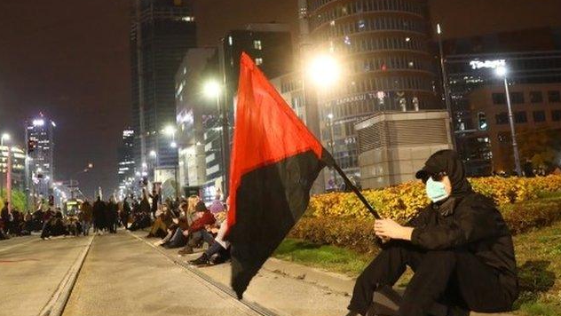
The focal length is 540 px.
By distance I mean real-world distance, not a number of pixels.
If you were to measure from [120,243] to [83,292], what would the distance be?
41.7 feet

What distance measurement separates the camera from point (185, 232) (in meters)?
16.3

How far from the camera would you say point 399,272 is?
4.86 metres

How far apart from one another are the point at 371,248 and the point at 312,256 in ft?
5.31

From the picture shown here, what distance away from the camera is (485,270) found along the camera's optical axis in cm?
458

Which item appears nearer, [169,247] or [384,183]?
[169,247]

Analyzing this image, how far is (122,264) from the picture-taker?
12587mm

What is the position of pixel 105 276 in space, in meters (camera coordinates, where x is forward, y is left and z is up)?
(10.34, 3.35, -2.26)

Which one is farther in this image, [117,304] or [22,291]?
[22,291]

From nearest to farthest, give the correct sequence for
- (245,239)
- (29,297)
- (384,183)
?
(245,239) < (29,297) < (384,183)

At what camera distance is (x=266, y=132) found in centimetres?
482

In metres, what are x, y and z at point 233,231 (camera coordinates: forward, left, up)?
(4.41, 0.38, -0.59)

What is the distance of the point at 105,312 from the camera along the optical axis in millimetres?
6625

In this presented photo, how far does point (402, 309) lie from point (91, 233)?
112 feet

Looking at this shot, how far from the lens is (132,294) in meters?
8.02

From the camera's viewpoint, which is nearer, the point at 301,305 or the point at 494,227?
the point at 494,227

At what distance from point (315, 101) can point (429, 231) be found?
11734 mm

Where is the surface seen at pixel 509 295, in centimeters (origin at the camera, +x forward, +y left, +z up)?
(469, -191, -114)

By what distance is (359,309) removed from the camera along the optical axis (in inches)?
192

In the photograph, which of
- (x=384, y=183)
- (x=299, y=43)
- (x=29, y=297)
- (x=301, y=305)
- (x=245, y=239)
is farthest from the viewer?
(x=384, y=183)

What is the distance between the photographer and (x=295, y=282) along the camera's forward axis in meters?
8.47

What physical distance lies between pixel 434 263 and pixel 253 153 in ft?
5.61

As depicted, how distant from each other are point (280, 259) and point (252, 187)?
6830 mm
